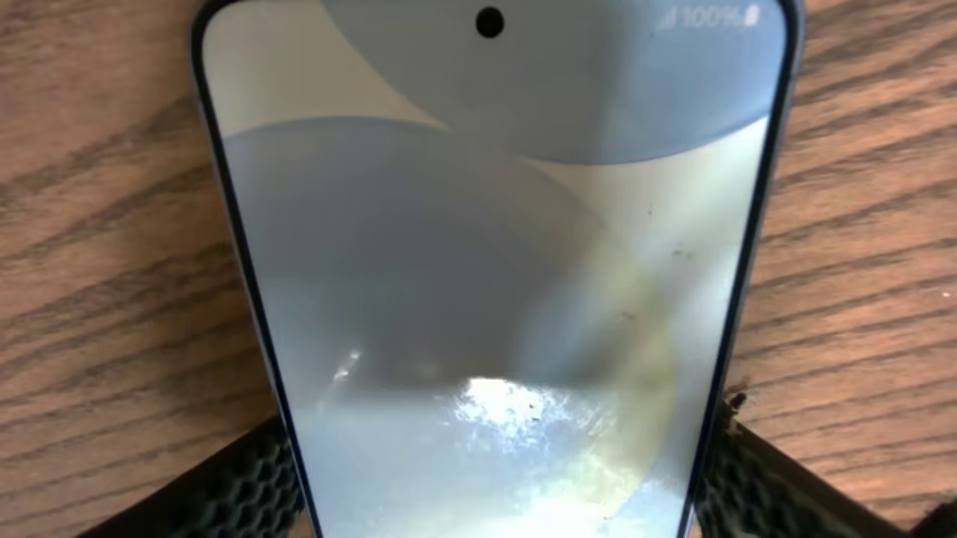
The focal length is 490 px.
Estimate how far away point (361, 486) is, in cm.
9.0
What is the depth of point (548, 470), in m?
0.087
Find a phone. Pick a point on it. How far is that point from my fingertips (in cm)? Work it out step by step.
Where the fingertips would meet: at (475, 442), depth ≈ 9.5 cm
Phone: at (497, 156), depth ≈ 6.2 cm
Ahead = object depth − fingertip depth = 6.2 − 9.5 = -3.3 cm
Right of the fingertips ≈ 0.3 cm
Down from the fingertips ≈ -4.8 cm
Distance = √(ahead² + right² + down²) = √((-3.3)² + 0.3² + (-4.8)²) = 5.8 cm
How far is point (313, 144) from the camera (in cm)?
6.1
